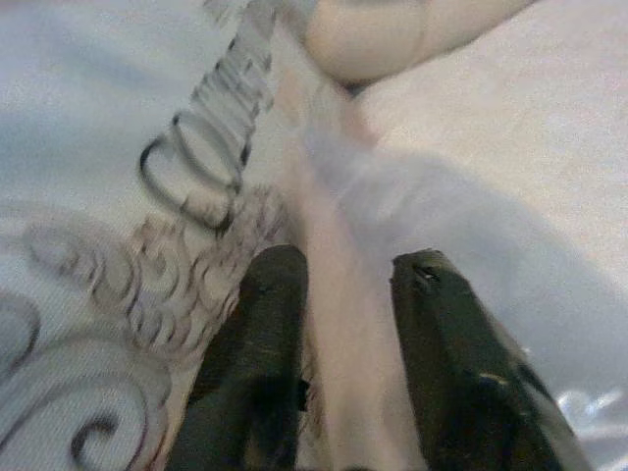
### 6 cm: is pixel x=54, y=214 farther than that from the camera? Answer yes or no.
yes

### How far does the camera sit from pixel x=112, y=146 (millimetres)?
roughly 186 mm

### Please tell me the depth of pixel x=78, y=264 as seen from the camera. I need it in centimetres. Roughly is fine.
roughly 14 cm

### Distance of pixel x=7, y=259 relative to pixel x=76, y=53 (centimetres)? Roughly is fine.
roughly 13 cm

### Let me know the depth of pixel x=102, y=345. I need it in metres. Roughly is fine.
roughly 0.13 m

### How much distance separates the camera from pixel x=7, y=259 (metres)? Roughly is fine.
roughly 0.12 m

